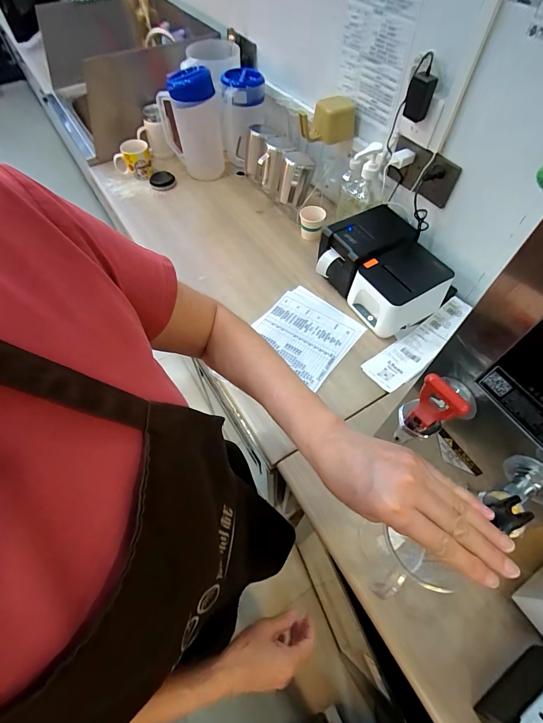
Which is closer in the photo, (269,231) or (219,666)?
(219,666)

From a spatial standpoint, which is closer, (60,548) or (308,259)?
(60,548)

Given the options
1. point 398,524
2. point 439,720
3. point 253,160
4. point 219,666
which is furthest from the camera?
point 253,160

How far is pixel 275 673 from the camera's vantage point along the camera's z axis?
1.300ft

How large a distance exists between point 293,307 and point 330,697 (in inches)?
47.76

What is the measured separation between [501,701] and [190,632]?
43.3 centimetres

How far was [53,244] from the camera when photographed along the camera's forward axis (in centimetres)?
22.8

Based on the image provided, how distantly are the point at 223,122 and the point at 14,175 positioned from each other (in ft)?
3.48

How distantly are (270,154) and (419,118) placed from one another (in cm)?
40.6

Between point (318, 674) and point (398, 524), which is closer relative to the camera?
point (398, 524)

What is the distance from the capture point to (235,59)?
1048mm

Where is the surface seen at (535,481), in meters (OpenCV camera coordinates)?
(0.248, 0.113, 0.315)

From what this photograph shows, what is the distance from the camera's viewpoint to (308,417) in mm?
322

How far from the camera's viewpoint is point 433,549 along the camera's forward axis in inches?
9.55

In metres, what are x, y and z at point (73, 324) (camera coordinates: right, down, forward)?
(-0.135, -0.025, 0.228)

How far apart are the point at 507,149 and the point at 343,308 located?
42.3cm

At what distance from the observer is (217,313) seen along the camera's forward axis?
412 mm

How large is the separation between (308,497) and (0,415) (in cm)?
49.5

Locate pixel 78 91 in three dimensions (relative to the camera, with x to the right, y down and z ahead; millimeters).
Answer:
(-785, -1096, 1363)

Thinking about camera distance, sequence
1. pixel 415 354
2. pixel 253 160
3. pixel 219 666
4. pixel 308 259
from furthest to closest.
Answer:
pixel 253 160 → pixel 308 259 → pixel 415 354 → pixel 219 666

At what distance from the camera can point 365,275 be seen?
0.74 m

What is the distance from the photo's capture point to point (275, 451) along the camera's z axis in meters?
0.63

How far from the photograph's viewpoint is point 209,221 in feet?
3.38
